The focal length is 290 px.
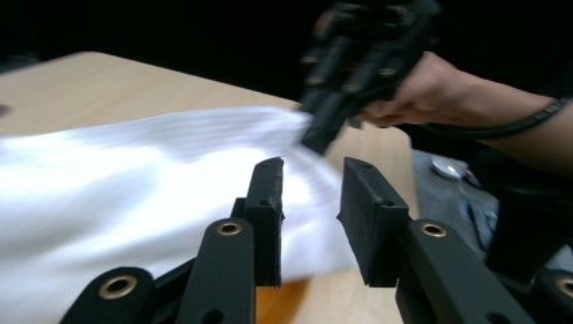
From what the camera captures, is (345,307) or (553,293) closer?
(553,293)

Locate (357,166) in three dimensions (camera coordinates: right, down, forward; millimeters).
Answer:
(24, 2, 97)

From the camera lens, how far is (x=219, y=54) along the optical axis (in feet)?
3.350

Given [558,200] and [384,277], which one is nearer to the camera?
[384,277]

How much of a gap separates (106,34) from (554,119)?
1.362 meters

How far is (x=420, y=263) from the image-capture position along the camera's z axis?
0.202 feet

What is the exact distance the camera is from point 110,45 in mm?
1154

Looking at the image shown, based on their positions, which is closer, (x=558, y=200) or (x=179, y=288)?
(x=179, y=288)

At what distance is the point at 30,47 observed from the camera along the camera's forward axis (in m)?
1.239

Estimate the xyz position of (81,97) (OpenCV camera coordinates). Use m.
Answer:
(-0.291, -0.091, 0.416)

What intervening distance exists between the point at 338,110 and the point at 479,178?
0.291m

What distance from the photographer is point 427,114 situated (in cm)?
25.9

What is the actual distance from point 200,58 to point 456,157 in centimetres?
119.2

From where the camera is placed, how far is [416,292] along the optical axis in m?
0.069

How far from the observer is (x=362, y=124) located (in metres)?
0.470

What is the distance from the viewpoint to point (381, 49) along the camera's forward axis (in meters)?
0.190

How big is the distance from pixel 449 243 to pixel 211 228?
0.054 meters

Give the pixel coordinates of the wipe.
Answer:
(137, 182)
